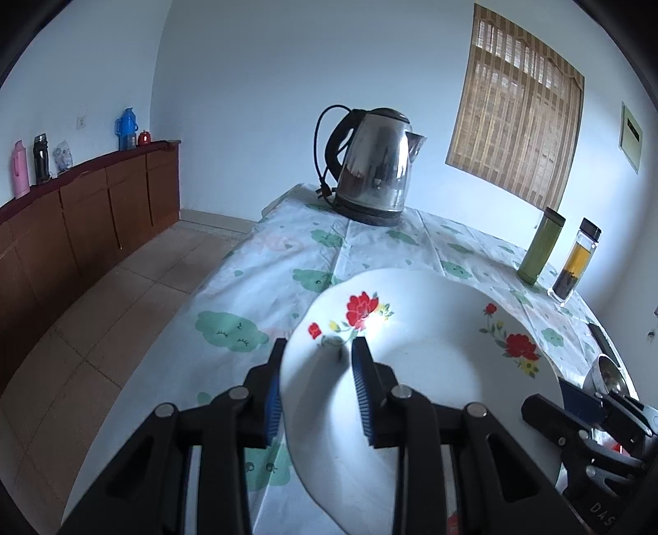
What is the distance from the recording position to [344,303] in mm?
139

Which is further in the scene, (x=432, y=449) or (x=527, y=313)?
(x=527, y=313)

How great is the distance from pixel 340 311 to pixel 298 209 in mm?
404

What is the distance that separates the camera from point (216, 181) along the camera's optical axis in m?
1.872

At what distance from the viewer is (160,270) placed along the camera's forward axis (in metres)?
1.476

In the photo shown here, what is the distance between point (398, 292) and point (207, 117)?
2.157 m

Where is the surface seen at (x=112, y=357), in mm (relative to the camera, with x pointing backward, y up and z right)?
(-878, -375, -1034)

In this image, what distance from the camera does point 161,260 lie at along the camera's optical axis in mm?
1566

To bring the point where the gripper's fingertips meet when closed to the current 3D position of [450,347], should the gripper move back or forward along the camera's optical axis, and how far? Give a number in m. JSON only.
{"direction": "forward", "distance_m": 0.019}

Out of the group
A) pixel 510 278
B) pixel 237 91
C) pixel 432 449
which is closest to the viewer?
pixel 432 449

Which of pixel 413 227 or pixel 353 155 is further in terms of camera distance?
pixel 413 227

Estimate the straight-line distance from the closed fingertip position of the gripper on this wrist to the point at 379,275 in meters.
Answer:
0.061

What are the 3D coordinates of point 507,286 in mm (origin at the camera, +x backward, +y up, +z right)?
(-403, -10, 372)

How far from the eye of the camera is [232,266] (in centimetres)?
30.1

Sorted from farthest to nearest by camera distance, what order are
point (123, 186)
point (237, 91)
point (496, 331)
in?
point (237, 91)
point (123, 186)
point (496, 331)

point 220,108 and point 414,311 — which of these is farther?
point 220,108

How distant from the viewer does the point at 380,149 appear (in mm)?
443

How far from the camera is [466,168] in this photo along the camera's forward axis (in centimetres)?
148.3

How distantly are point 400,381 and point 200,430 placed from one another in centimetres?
10.8

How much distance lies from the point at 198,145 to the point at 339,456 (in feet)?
7.456

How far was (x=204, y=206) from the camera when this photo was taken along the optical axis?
6.630 feet

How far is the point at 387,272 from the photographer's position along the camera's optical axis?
0.162 m

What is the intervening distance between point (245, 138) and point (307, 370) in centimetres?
198.1

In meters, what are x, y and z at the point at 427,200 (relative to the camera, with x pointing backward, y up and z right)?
(-1.653, 0.592, 0.776)

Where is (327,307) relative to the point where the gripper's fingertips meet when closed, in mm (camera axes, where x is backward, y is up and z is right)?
(-1, 21, 4)

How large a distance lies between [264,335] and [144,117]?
2.558 metres

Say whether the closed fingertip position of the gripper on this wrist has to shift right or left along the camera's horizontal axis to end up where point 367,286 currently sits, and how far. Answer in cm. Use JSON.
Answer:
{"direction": "right", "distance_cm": 2.8}
